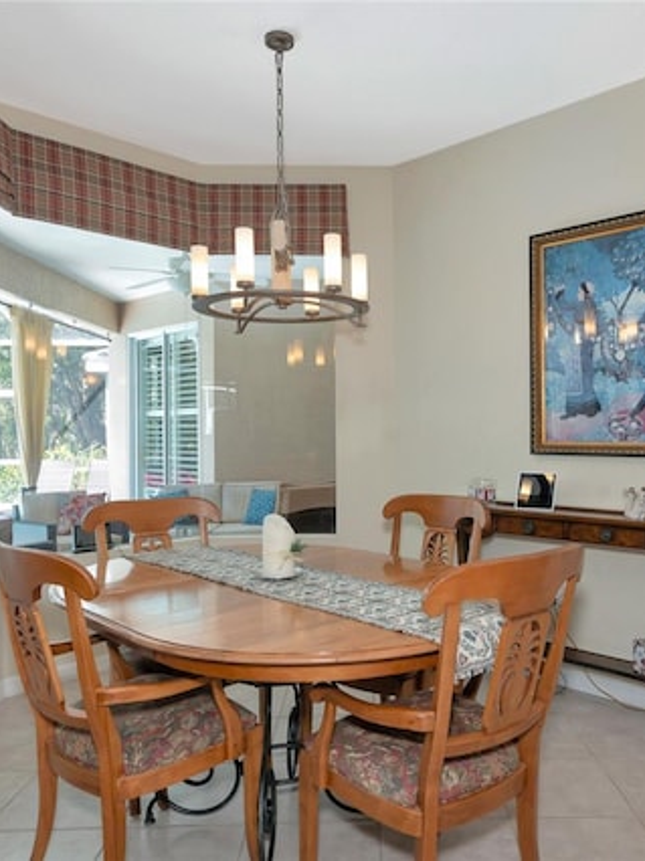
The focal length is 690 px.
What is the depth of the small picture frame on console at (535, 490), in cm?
325.2
